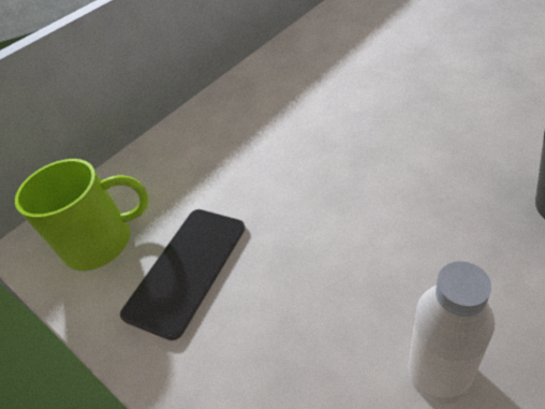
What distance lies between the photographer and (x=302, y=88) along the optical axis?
649 mm

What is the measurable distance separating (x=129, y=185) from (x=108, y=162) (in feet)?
0.518

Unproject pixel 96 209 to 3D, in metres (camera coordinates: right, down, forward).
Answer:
(-0.171, 0.005, 0.453)

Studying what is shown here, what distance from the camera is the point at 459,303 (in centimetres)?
25.5

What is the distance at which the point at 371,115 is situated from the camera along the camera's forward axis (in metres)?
0.586

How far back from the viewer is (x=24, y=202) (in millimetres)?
456

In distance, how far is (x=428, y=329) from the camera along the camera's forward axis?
28.6 centimetres

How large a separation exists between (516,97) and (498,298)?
0.301m

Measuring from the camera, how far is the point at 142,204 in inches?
19.35

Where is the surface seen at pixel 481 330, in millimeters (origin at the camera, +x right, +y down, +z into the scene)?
(127, 76, 273)

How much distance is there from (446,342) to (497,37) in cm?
55.8

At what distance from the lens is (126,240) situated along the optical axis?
505 millimetres

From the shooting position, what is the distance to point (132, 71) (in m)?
0.659

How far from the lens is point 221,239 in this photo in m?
0.479

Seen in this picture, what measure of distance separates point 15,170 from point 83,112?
0.112 meters

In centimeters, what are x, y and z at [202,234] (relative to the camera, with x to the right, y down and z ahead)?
(-7.4, 3.2, 48.8)
